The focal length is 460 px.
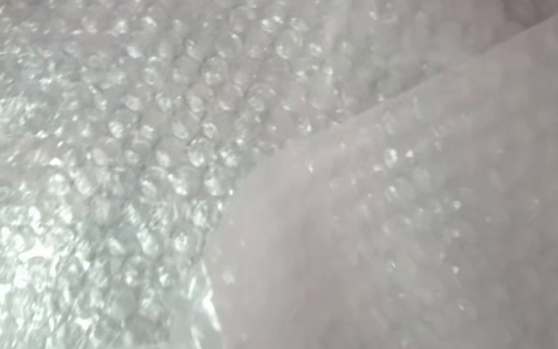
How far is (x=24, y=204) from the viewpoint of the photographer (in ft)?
0.49

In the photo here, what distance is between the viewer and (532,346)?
0.16 metres

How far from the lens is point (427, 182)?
0.544ft

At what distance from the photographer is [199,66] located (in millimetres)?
164

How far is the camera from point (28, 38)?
0.16m

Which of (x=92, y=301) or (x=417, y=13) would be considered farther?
(x=417, y=13)

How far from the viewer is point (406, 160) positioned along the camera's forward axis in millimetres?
166

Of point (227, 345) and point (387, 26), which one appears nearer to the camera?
point (227, 345)

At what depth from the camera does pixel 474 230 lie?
0.17m

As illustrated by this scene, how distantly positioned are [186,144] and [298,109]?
0.04 meters

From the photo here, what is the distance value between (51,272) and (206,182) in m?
0.06

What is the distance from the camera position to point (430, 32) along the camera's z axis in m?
0.18

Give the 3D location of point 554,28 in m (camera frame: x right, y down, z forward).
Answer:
(0.100, -0.051, 0.182)

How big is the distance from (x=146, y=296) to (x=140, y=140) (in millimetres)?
50

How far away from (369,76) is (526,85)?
0.06m

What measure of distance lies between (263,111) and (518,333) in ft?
0.35

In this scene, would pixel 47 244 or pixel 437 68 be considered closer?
pixel 47 244

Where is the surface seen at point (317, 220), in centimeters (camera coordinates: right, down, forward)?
(1.2, 1.4, 16.0)

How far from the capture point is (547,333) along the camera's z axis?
0.539ft

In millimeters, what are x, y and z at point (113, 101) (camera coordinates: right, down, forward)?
(-61, -25, 159)

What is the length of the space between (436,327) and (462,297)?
1.3 centimetres
